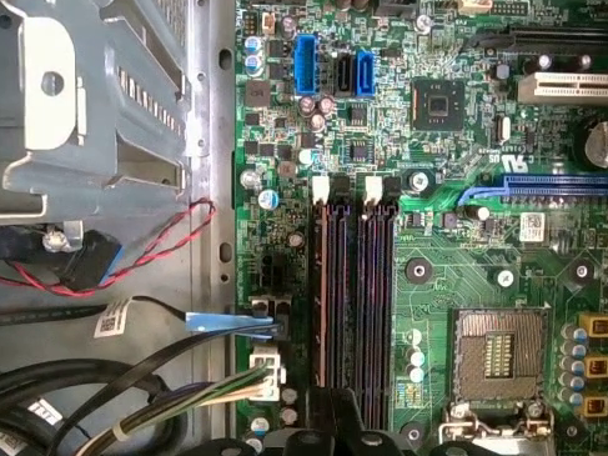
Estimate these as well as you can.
[request] To shift a digital zoom from framing the metal drive cage seen at (46,96) to framing the CPU socket seen at (497,351), which horizontal direction must the view pan in the image, right or left?
A) left B) right
[reply] B
[request] If a cursor moved straight across the picture from left to right, would it pass the metal drive cage seen at (46,96) before the CPU socket seen at (497,351)?
A) no B) yes
[reply] B
[request] Working up from the photo's lower edge, would the metal drive cage seen at (46,96) be met later than the CPU socket seen at (497,351)?
A) yes B) no
[reply] A
[request] If this image loads line by line from the top down, which of the metal drive cage seen at (46,96) or the CPU socket seen at (497,351) appears on screen first?
A) the CPU socket B) the metal drive cage
[reply] B
